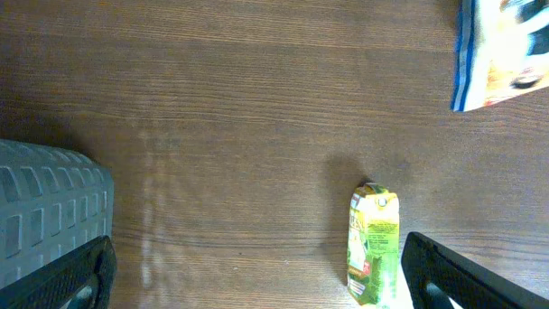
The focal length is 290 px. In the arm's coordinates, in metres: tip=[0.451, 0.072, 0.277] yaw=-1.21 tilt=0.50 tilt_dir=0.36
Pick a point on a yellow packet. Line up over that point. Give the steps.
Yellow packet: at (373, 230)
Spot straight below the gripper: (260, 182)
Gap right in the picture ~ 0.126 m
Gap up in the picture ~ -0.048 m
Picture right, in the arm's axes = (cos(yaw), sin(yaw)) = (cos(-1.21), sin(-1.21)) = (0.353, -0.936)
Picture up, in the arm's axes = (-sin(yaw), cos(yaw)) = (0.936, 0.353)
Move = gap right * picture right + gap up * picture up = 0.126 * (0.353, -0.936) + (-0.048) * (0.936, 0.353) = (0.000, -0.135) m
Goal = tip + move = (0.451, 0.072) + (0.000, -0.135) = (0.451, -0.063) m
Length of the move = sqrt(0.000**2 + (-0.135)**2) = 0.135 m
Lined up before the move (within 0.02 m)? 0.135 >= 0.02, so no
